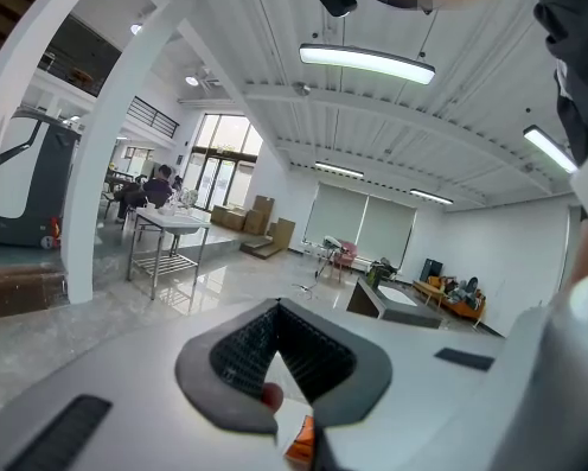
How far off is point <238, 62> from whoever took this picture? 1.574 m
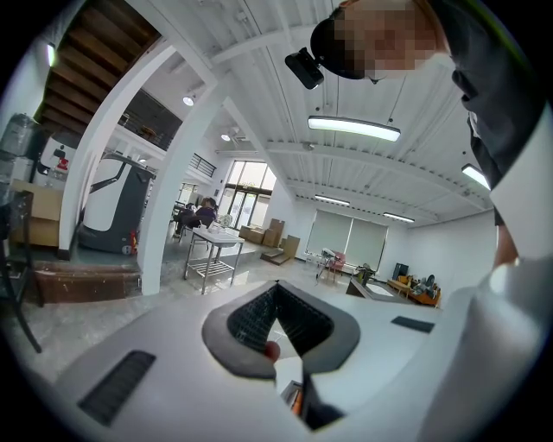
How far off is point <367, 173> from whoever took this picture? 2.552 m
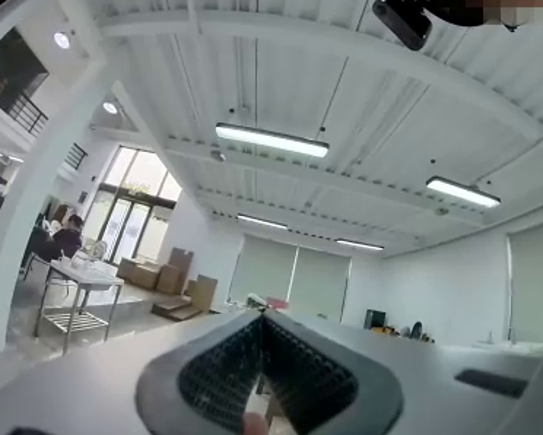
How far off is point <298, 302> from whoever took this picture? 5.460 m
